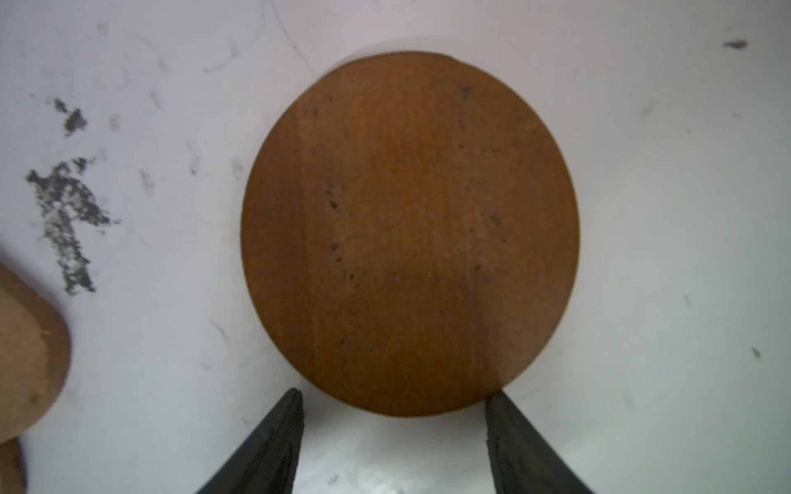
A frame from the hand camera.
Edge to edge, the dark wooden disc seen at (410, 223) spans 0.110 m.
